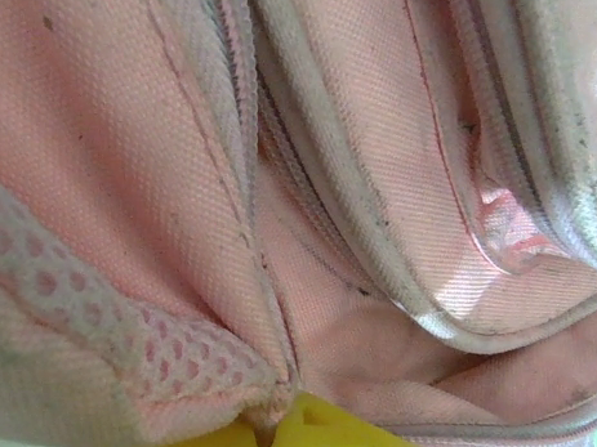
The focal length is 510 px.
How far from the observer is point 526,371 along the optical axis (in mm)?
132

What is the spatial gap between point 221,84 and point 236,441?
5.0 centimetres

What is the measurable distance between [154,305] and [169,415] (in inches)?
0.53

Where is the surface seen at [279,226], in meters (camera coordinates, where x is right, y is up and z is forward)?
(-0.004, -0.001, 0.099)

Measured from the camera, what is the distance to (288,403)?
7.8cm

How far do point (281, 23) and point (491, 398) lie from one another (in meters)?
0.103

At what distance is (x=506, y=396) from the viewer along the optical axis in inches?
5.04

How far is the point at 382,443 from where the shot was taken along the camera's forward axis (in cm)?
7.2

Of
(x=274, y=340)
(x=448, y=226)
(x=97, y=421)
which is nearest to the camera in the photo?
(x=97, y=421)

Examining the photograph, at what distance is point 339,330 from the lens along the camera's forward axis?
11.4 centimetres

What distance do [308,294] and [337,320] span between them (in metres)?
0.011

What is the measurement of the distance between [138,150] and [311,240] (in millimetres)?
49

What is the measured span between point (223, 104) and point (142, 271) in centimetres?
2.4

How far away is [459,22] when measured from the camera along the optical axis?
0.092 m

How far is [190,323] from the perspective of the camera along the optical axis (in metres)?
0.066

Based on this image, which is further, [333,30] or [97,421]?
[333,30]

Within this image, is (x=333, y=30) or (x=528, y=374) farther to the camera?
(x=528, y=374)

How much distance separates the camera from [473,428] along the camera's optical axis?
11.6 cm

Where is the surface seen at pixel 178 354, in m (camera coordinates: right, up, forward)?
(-0.015, -0.016, 0.061)

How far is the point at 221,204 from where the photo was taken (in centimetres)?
6.7

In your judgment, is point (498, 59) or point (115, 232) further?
point (498, 59)

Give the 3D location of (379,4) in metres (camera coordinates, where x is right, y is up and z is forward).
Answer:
(0.013, 0.036, 0.085)

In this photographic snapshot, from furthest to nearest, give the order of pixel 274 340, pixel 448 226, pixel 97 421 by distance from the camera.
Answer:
pixel 448 226 → pixel 274 340 → pixel 97 421
